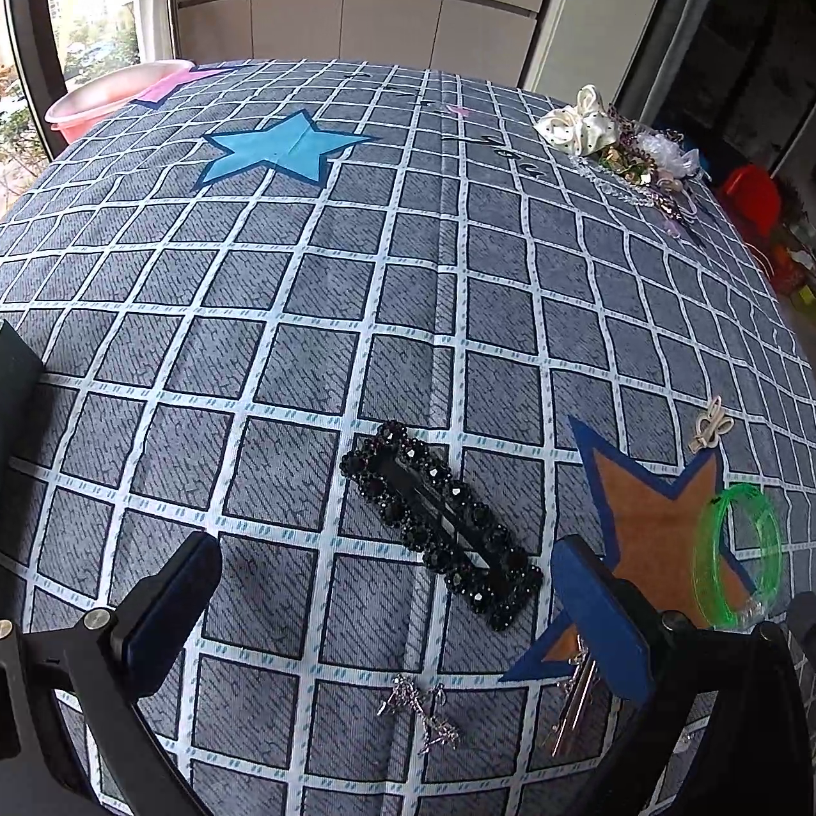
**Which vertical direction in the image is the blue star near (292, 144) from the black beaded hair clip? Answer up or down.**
Up.

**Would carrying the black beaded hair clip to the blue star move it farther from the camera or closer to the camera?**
Farther.

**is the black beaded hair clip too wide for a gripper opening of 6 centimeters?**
No.

